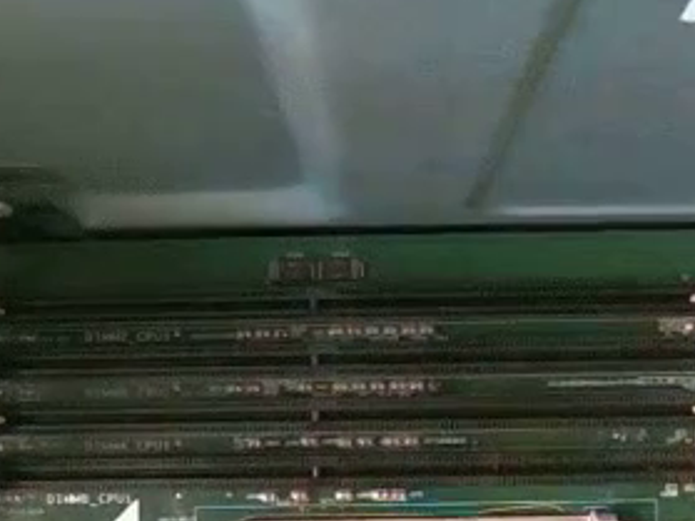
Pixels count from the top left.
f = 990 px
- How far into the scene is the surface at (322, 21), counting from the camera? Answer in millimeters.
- around 89 mm
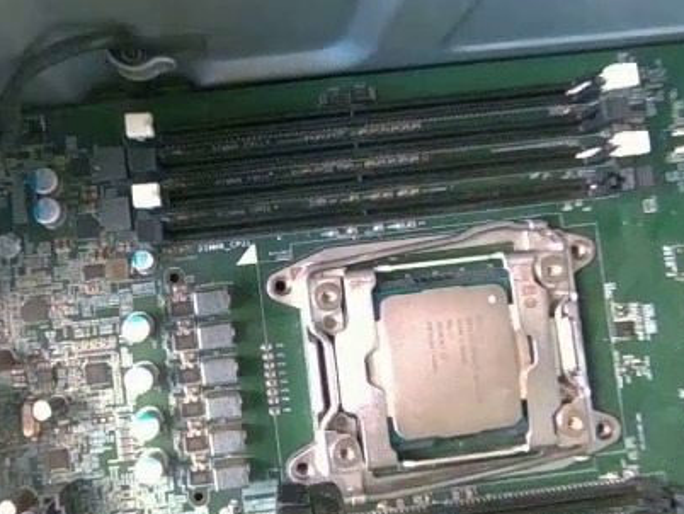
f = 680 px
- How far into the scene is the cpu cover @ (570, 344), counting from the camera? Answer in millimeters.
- around 212 mm
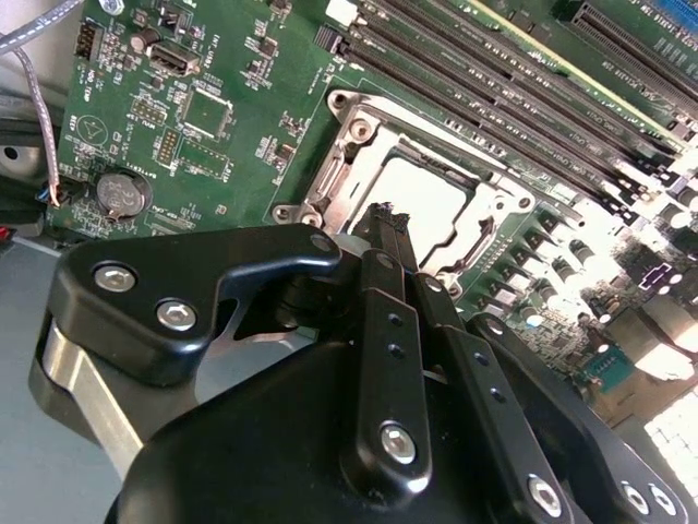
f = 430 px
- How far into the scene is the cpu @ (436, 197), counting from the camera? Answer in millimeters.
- around 184 mm
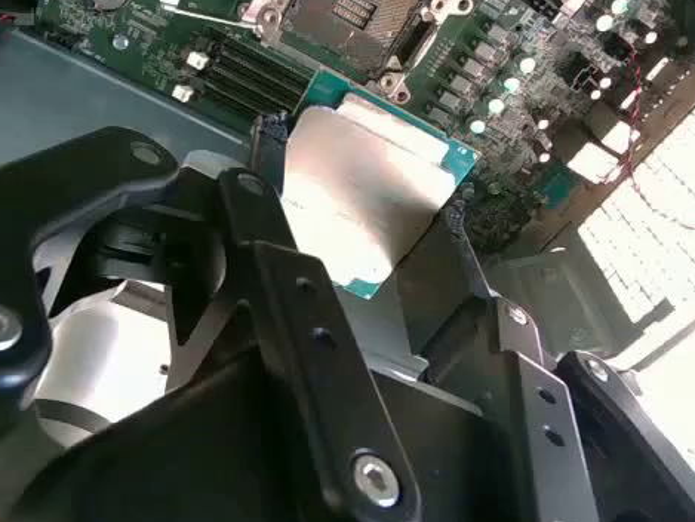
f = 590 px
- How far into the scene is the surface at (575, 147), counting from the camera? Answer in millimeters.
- around 322 mm
